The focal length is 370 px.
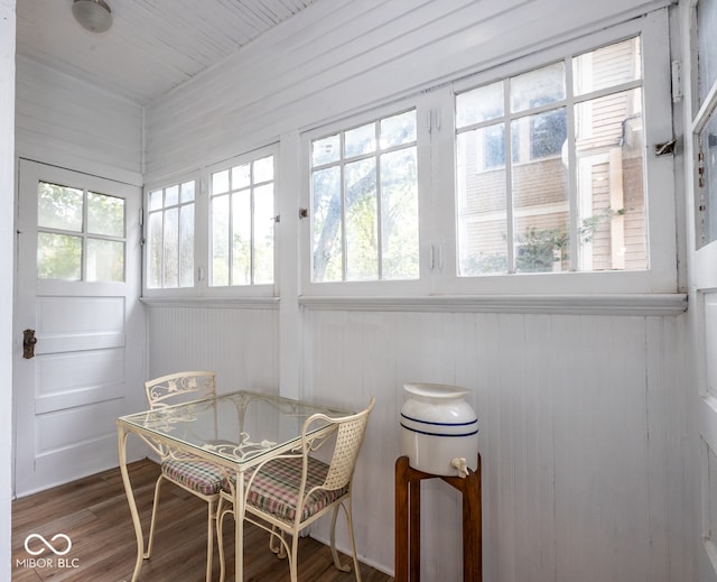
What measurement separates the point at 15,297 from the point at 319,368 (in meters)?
2.07

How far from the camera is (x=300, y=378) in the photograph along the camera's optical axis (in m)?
2.02

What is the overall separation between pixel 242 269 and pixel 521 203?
5.57 ft

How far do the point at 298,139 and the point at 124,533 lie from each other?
7.75ft

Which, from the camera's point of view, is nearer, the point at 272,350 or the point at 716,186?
the point at 716,186

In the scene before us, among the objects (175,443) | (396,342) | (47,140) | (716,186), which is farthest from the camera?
(47,140)

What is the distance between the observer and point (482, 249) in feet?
4.97

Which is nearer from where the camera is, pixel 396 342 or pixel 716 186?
pixel 716 186

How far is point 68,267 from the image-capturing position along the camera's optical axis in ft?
8.66

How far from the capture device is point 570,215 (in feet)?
4.36

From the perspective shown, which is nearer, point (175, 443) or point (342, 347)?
point (175, 443)

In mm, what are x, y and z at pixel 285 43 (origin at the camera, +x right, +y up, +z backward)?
(-420, 1419, -2102)

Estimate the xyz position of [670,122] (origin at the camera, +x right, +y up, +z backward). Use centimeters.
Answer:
(99, 53, -116)

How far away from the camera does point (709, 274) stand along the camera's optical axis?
0.91 m

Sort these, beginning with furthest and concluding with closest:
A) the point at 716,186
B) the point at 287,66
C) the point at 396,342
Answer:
1. the point at 287,66
2. the point at 396,342
3. the point at 716,186

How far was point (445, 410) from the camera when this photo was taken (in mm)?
1260

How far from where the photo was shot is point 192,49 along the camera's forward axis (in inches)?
93.0

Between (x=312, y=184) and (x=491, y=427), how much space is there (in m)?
1.49

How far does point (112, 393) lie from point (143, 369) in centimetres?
27

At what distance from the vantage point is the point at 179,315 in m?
2.77

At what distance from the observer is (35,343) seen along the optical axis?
246cm

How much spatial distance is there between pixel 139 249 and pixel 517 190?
9.53 feet

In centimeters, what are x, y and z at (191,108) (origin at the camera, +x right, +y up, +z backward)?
(-122, 133, -268)
